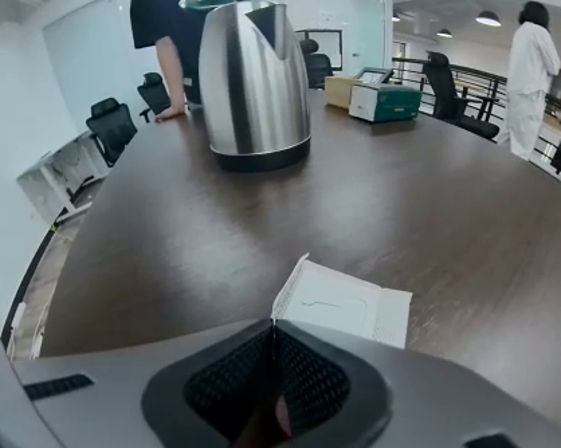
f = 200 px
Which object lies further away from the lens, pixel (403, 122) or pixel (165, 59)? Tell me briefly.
Pixel (165, 59), I'd say.
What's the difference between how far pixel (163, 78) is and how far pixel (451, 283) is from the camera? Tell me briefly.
78.8 inches, approximately.
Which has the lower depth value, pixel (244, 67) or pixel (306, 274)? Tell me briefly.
Pixel (306, 274), by the look of it.
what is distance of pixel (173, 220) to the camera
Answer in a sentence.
Pixel (173, 220) sits about 8.1 inches away.
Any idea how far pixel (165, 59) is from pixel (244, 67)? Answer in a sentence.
My estimate is 29.3 inches.
